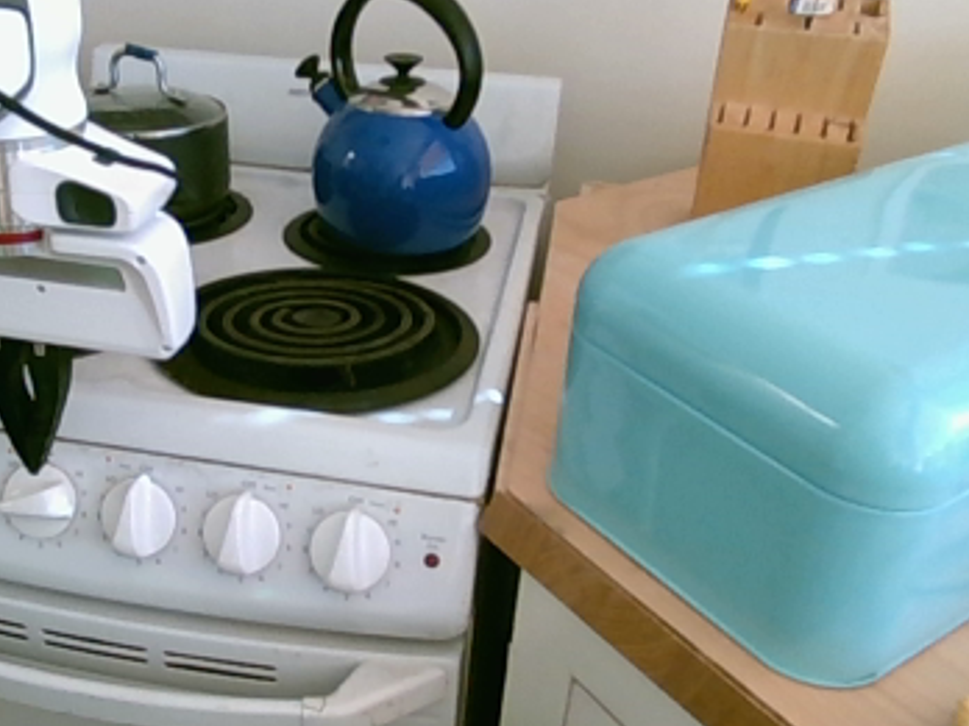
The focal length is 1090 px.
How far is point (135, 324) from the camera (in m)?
0.598
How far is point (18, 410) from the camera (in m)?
0.651
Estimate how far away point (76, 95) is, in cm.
56.1
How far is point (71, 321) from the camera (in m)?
0.605
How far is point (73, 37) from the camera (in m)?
0.544
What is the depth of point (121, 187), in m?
0.553
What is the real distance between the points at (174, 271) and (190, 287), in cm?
2.5
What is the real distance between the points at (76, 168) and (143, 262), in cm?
5.8
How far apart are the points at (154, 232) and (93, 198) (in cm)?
3.8
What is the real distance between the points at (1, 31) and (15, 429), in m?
0.265
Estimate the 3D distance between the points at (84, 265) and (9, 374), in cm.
9.5
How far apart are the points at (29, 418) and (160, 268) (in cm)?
14.6
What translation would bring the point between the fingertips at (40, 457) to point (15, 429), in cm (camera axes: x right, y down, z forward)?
-1.0, -1.8, -2.0
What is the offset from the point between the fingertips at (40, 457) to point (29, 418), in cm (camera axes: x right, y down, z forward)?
0.1, -2.5, -2.7
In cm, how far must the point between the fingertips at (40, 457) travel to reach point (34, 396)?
5.3
